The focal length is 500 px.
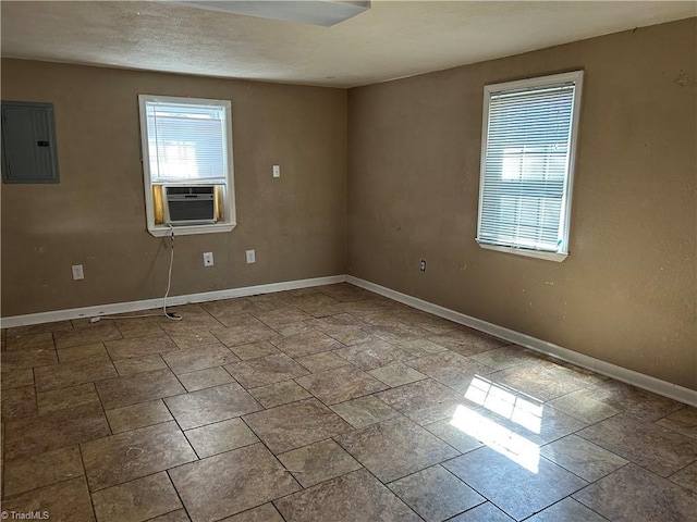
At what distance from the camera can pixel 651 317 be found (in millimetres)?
2982

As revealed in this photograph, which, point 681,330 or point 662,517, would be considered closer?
point 662,517

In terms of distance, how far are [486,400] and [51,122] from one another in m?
3.90

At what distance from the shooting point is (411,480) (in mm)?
2193

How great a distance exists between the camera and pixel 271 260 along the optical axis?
17.4 ft

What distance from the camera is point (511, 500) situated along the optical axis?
2066mm

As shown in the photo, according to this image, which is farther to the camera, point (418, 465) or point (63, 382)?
point (63, 382)

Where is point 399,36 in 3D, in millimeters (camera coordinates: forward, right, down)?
(3049, 308, -1370)

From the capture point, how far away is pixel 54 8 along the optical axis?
250 centimetres

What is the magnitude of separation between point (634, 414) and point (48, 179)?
4.51m

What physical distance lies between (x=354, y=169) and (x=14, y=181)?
312 cm

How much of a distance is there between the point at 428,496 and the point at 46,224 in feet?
12.3

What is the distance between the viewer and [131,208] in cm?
446

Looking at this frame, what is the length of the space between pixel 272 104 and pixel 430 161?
1729 millimetres

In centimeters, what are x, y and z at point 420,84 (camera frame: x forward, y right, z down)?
(443, 64, -157)

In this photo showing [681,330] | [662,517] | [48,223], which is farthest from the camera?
[48,223]

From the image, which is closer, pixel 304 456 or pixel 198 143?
pixel 304 456

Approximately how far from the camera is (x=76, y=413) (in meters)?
2.75

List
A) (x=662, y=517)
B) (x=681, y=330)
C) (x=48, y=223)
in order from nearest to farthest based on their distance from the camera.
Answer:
(x=662, y=517)
(x=681, y=330)
(x=48, y=223)

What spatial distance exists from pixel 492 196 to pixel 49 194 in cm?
359

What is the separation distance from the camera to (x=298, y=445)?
2463mm

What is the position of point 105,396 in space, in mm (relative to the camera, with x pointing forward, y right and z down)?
(2955, -1437, 800)

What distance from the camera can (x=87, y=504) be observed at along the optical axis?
80.0 inches
